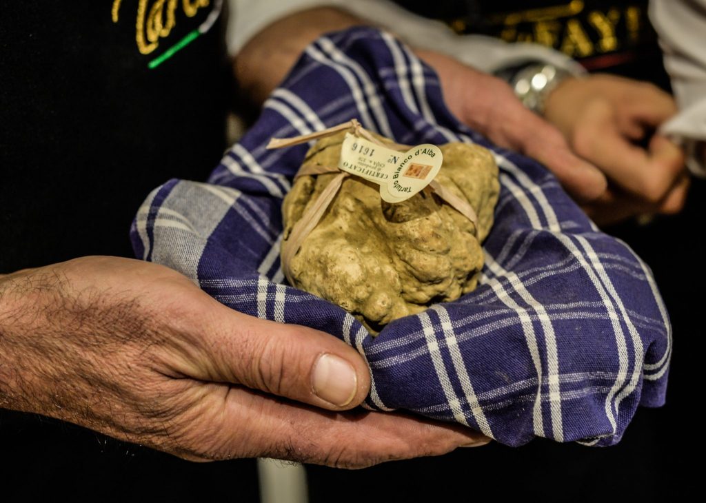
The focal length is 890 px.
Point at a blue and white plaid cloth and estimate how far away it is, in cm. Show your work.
Location: (466, 349)
Opposite edges: (229, 150), (660, 391)
Span in pixels = √((660 − 229)² + (391 − 150)²) = 494 px
Physical span ≈ 22.3 cm
Distance = focal length × physical span / span in pixels = 890 × 22.3 / 494 = 40.2 cm
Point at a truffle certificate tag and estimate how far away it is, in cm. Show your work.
Location: (391, 167)
Opposite edges: (341, 156), (436, 175)
Span in pixels = √((436 − 341)² + (175 − 156)²) = 97 px
Physical span ≈ 4.3 cm
Distance = focal length × physical span / span in pixels = 890 × 4.3 / 97 = 39.5 cm
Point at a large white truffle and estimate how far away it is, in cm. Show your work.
Location: (392, 237)
Opposite edges: (291, 262), (492, 213)
Span in pixels = √((492 − 291)² + (262 − 213)²) = 207 px
Physical span ≈ 9.4 cm
Distance = focal length × physical span / span in pixels = 890 × 9.4 / 207 = 40.4 cm
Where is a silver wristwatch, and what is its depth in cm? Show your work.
Location: (536, 84)
Opposite edges: (518, 97), (560, 67)
Span in pixels = √((560 − 518)² + (97 − 67)²) = 52 px
Physical span ≈ 3.5 cm
Distance = focal length × physical span / span in pixels = 890 × 3.5 / 52 = 59.9 cm
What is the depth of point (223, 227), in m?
0.426
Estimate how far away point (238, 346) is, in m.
0.371
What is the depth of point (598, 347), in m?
0.381
